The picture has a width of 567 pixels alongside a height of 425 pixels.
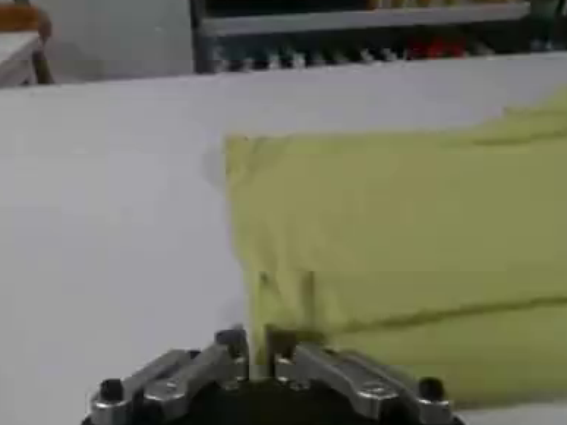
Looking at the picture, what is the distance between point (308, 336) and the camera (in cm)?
25.0

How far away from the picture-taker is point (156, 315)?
263 millimetres

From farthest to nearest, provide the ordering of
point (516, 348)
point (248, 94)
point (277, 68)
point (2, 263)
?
1. point (277, 68)
2. point (248, 94)
3. point (2, 263)
4. point (516, 348)

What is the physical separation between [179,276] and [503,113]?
0.382 m

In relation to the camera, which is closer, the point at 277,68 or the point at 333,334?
the point at 333,334

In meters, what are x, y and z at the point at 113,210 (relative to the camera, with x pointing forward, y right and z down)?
(0.355, -0.129, -0.002)

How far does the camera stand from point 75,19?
1730 mm

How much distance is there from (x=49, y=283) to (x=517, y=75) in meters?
0.588

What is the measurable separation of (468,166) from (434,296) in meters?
0.175

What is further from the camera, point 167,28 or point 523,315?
point 167,28

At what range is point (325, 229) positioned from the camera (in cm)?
33.3

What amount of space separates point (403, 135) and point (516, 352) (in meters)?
0.252

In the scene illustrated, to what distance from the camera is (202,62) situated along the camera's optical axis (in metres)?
1.237

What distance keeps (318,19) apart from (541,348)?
120.8 cm

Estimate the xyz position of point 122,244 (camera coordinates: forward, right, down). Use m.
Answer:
(0.319, -0.110, 0.021)

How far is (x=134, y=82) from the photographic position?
0.618 m

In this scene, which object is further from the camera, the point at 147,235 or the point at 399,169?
the point at 399,169

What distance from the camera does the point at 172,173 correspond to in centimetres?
40.6

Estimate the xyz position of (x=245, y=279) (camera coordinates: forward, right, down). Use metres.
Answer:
(0.289, -0.024, 0.040)

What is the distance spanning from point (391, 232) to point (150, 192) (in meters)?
0.187

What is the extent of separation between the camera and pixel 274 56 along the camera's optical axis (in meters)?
1.456

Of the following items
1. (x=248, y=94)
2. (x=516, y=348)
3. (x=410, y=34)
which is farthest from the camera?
(x=410, y=34)

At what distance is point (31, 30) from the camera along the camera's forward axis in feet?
4.089
